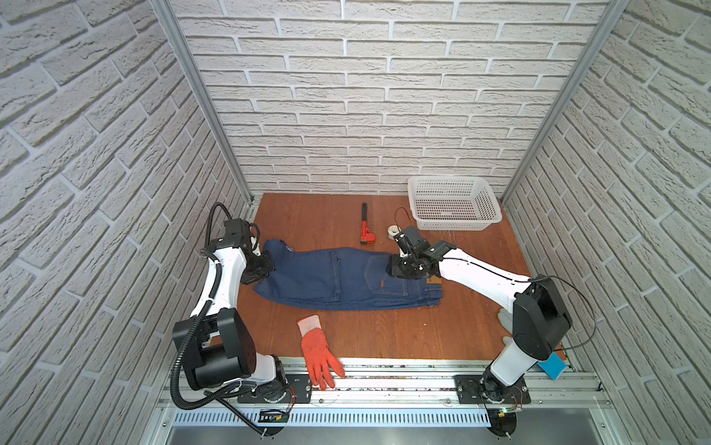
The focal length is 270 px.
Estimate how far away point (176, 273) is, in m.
0.786
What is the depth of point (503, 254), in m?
1.065
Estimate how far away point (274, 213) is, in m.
1.187
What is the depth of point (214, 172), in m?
1.002
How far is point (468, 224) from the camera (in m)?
1.072
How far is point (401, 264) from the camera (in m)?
0.783
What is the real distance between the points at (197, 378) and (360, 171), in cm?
92.3
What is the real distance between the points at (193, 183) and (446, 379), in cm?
98.7
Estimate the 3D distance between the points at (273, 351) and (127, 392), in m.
0.337
